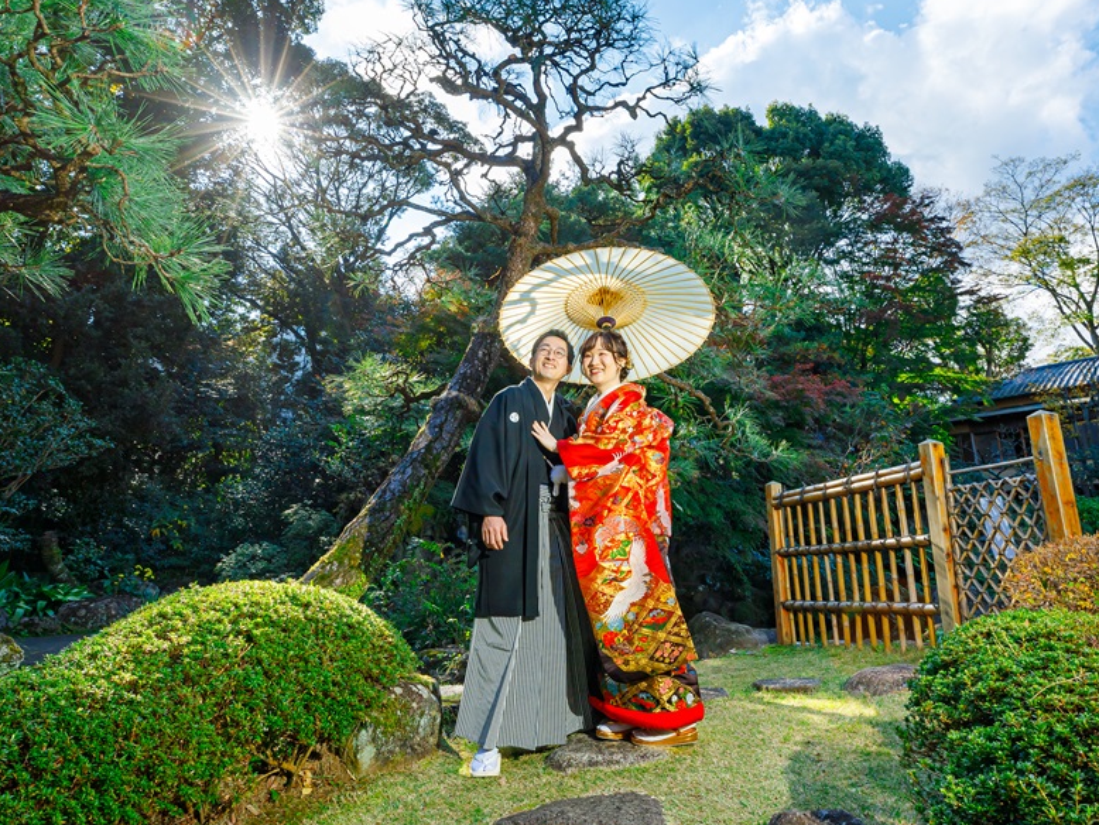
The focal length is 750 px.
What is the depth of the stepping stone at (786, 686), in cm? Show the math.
Edge pixels: (752, 685), (821, 685)
Actual size ≈ 39.5 cm
Apparent size = 821 − 752 = 69 px
Depth = focal length × actual size / apparent size = 750 × 39.5 / 69 = 429.3 cm
